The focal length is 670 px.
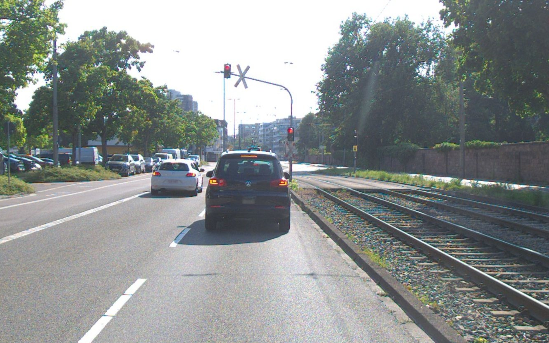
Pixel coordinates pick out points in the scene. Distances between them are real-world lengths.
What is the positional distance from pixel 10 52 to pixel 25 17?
175 centimetres

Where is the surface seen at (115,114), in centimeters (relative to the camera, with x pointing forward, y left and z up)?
(5684, 1350, 462)

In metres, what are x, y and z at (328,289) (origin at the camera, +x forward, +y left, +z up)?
(7.97, -0.64, -1.33)

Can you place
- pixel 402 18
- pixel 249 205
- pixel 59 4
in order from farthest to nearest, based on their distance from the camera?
pixel 402 18, pixel 59 4, pixel 249 205

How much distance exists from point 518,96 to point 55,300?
2835 cm

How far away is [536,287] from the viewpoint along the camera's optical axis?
8.54 m

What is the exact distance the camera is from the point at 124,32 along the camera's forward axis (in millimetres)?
57051

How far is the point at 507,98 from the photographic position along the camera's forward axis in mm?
34060

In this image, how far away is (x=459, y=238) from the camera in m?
13.3

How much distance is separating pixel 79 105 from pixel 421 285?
43132mm

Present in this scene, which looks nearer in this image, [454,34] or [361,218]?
[361,218]

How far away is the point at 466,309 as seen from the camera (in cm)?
685

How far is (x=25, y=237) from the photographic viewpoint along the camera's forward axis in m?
12.2

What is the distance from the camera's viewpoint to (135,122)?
226 feet

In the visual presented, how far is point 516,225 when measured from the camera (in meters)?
15.4

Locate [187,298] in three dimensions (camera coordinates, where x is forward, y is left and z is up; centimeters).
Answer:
(727, 94, -131)

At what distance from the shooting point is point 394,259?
406 inches

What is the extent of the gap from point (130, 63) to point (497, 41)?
125 feet

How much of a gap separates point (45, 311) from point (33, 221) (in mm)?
9130

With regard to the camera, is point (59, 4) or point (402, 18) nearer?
point (59, 4)

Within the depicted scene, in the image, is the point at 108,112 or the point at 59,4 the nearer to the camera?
the point at 59,4

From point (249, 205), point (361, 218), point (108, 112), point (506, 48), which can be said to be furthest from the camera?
point (108, 112)

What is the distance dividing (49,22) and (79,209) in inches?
501
